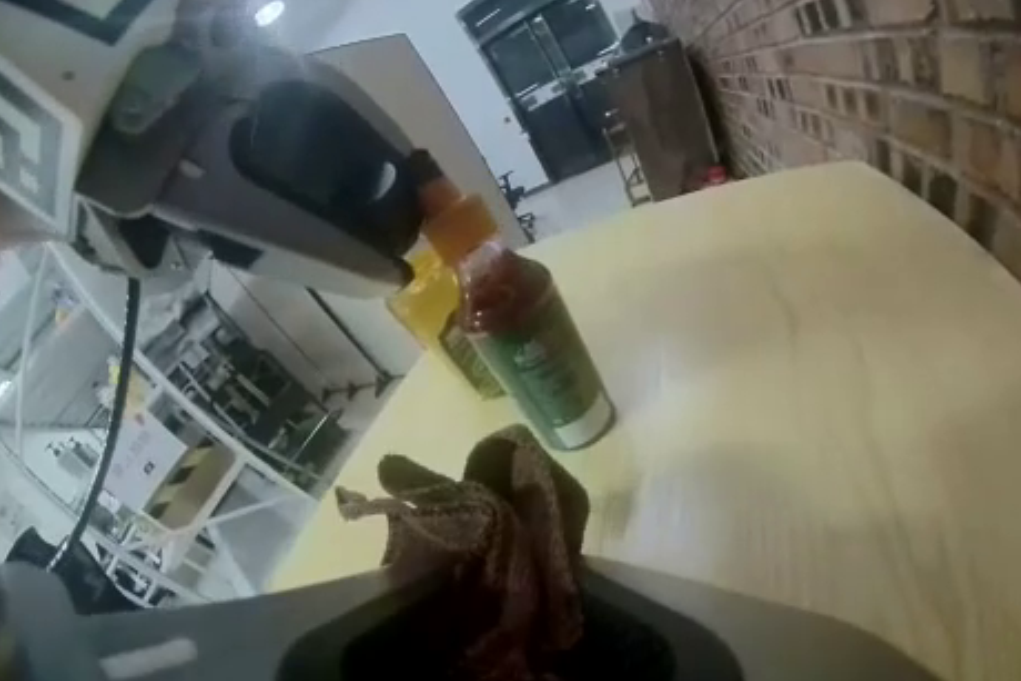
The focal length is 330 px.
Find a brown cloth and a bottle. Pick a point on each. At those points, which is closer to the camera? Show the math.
Brown cloth: pixel (504, 526), depth ≈ 9.4 cm
Bottle: pixel (513, 316), depth ≈ 15.1 cm
Depths: 9.4 < 15.1
Closer: brown cloth
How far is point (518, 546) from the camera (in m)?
0.089
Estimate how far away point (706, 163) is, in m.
1.416
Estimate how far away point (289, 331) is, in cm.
254.7
